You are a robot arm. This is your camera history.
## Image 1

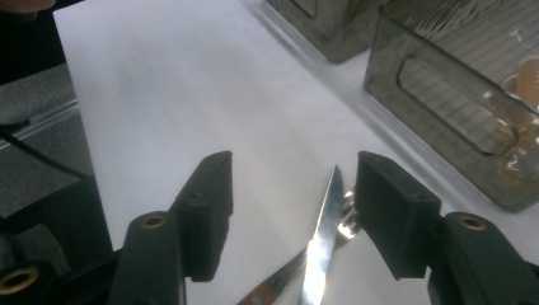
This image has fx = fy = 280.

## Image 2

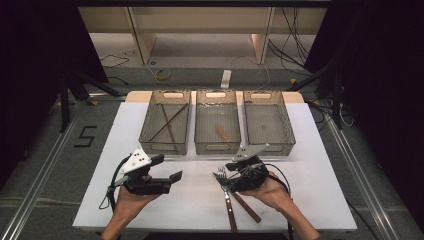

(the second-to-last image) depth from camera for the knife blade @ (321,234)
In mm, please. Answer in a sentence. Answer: The camera depth at the knife blade @ (321,234) is 191 millimeters.
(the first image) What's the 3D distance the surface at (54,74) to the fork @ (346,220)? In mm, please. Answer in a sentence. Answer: In the real scene, the surface at (54,74) and the fork @ (346,220) are separated by 1565 millimeters, point to point.
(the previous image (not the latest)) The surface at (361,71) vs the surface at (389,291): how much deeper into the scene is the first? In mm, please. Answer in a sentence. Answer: The additional distance from the camera to the surface at (361,71), beyond the surface at (389,291), is 94 millimeters.
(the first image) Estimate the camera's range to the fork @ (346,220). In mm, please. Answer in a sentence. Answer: The estimated depth of the fork @ (346,220) from the camera is 194 millimeters.
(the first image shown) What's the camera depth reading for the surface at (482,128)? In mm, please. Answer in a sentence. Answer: Seen from the camera, the surface at (482,128) lies at a depth of 217 millimeters.
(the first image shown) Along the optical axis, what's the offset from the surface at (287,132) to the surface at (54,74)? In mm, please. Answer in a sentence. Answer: How much farther the surface at (54,74) is than the surface at (287,132) from the camera: 1041 millimeters.
